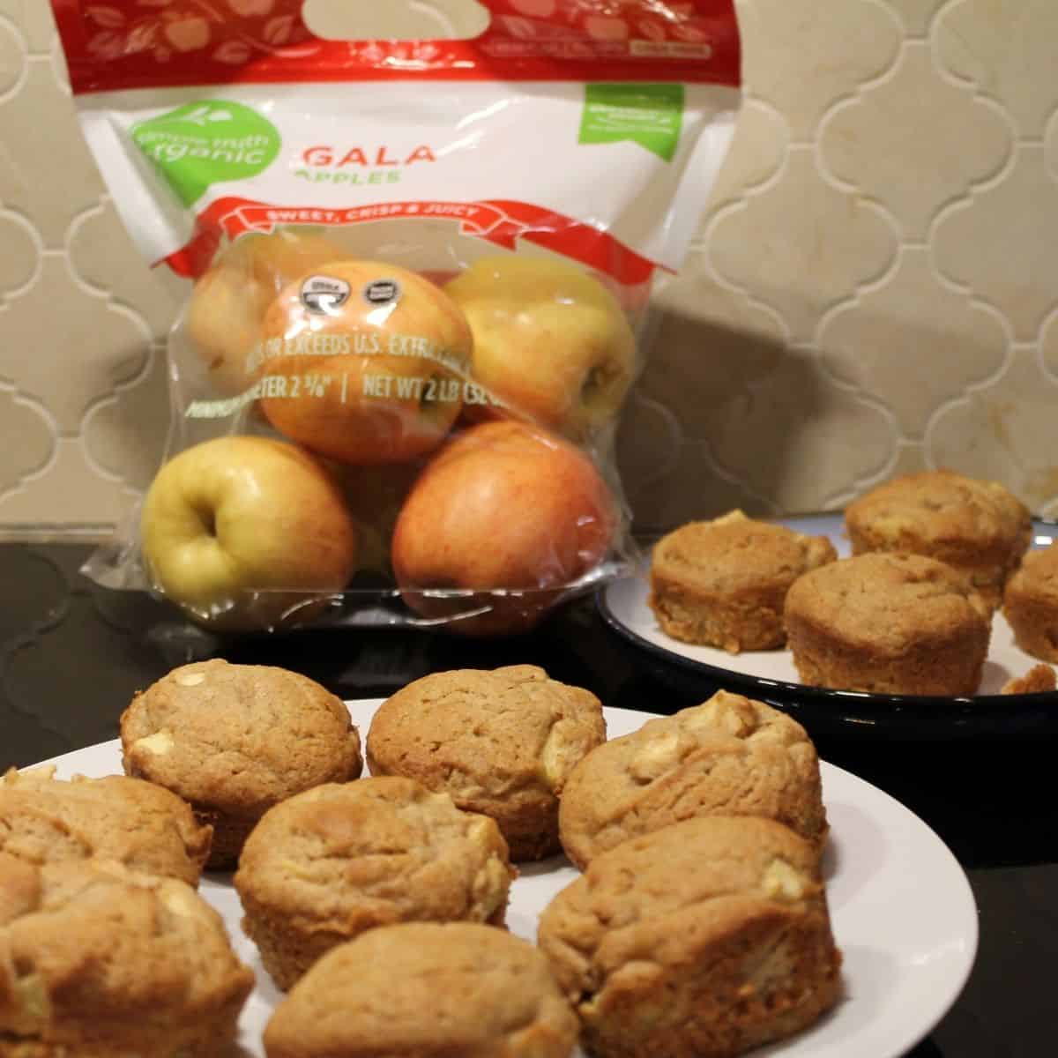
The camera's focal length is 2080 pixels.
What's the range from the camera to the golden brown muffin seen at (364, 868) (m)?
The golden brown muffin seen at (364, 868) sits about 0.517m away.
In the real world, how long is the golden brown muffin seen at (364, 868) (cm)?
Estimated 6.8cm.
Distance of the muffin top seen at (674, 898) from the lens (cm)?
Roughly 50.2cm from the viewpoint.
